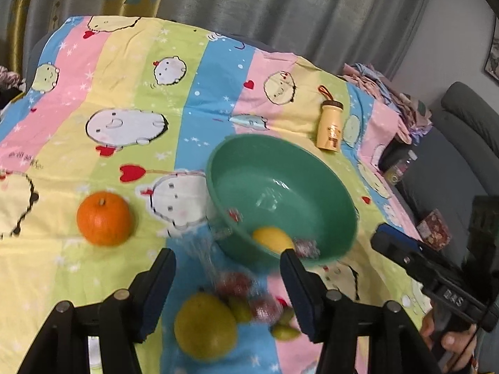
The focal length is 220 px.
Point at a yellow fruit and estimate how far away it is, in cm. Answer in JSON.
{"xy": [205, 327], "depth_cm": 14.4}
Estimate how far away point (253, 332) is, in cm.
19.1
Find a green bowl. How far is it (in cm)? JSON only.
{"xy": [277, 185], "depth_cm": 34.8}
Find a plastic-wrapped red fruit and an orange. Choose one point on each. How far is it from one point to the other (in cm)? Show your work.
Plastic-wrapped red fruit: at (236, 283), depth ~ 19.9 cm
Orange: at (104, 216), depth ~ 18.6 cm
Offset across the image ~ 14.7 cm
Depth offset = 19.9 - 18.6 = 1.3 cm
Distance = sqrt(offset across the image**2 + depth offset**2) = sqrt(14.7**2 + 1.3**2) = 14.8 cm
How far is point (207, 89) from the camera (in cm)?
46.7
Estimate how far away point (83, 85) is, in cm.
37.0
